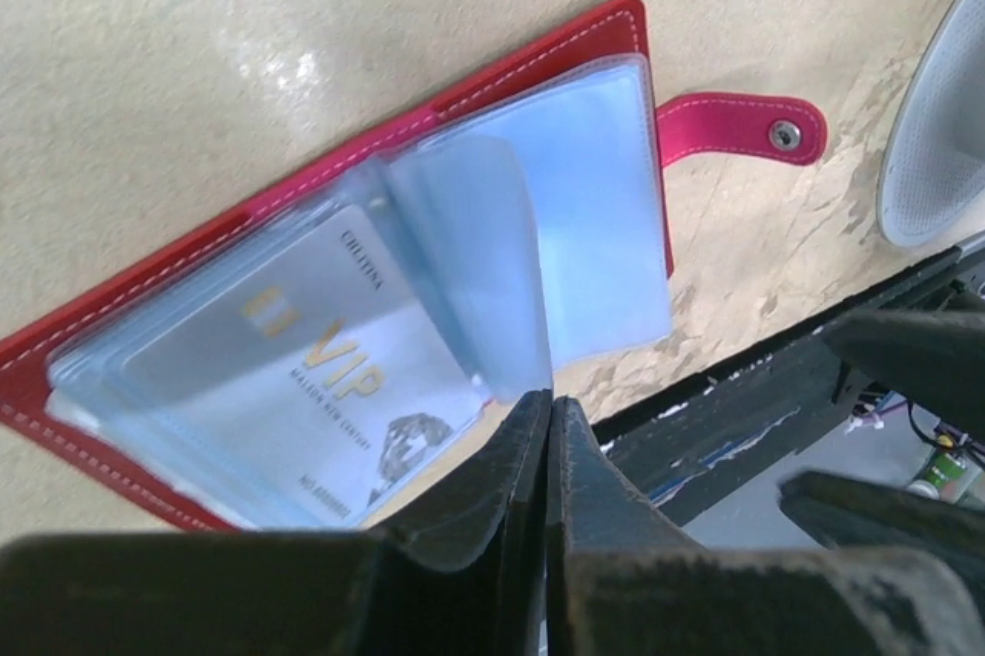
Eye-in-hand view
With the camera unmoved, the horizontal direction the card holder seen at (709, 123) must move in to be centred is left.
To reach the pale VIP card, the card holder seen at (709, 123) would have to move horizontally in the image, toward the left.
In this shot, the vertical image direction of the pale VIP card with respect to the card holder seen at (709, 123) is down.
